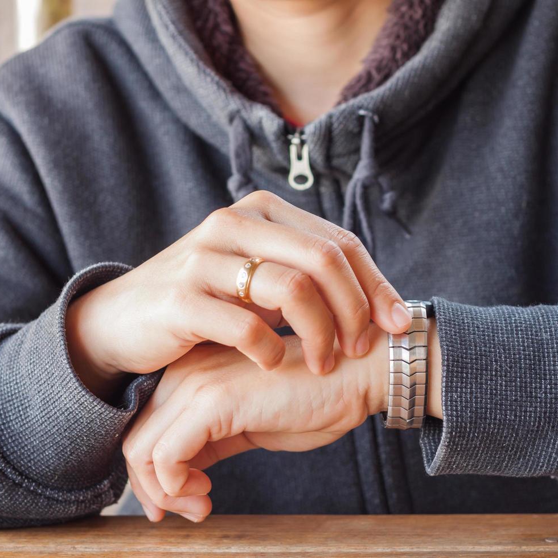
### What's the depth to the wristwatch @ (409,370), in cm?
51.2 cm

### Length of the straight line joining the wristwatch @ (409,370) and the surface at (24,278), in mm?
305 mm

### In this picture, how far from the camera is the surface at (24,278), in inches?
27.3 in

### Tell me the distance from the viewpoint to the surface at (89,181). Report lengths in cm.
71.4 cm

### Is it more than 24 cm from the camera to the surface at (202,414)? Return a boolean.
True

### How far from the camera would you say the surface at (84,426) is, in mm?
519 mm

